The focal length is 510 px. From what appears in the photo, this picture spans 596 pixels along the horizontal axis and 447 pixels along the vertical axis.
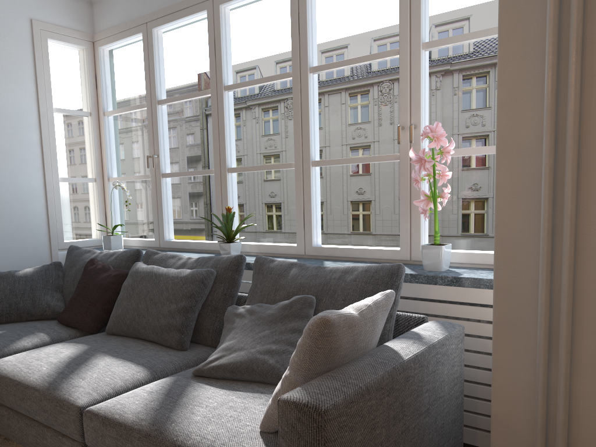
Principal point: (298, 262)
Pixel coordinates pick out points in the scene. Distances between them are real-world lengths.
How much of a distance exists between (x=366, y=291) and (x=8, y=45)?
3247 mm

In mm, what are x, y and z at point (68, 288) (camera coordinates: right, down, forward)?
(-1515, 173, 3404)

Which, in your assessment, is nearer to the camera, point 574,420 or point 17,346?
point 574,420

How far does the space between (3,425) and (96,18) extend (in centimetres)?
323

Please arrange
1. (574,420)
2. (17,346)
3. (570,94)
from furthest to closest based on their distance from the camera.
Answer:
(17,346) → (574,420) → (570,94)

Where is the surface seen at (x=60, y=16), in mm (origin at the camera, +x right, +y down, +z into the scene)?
(-1819, -1884, 3948)

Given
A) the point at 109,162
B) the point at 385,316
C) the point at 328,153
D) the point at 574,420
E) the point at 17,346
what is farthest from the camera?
the point at 328,153

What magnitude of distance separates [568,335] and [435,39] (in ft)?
195

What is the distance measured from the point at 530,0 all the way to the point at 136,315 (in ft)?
7.37

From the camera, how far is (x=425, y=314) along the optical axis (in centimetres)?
247

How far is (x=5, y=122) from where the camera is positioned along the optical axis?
12.0ft

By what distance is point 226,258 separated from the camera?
9.00 ft

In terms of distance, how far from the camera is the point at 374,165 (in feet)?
196

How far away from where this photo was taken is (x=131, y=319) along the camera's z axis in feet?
9.08

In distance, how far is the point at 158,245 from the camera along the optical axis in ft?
13.0

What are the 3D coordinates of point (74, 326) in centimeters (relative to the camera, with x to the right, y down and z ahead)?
(-132, 38, 303)

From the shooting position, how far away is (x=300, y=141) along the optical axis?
305 cm

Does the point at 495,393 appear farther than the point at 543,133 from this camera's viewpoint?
Yes

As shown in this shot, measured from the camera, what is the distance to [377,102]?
192 ft

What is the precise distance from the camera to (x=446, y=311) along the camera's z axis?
2293 mm

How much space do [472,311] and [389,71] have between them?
59.8 metres

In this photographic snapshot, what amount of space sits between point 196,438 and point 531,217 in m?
1.21

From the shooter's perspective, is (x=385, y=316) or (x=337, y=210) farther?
(x=337, y=210)
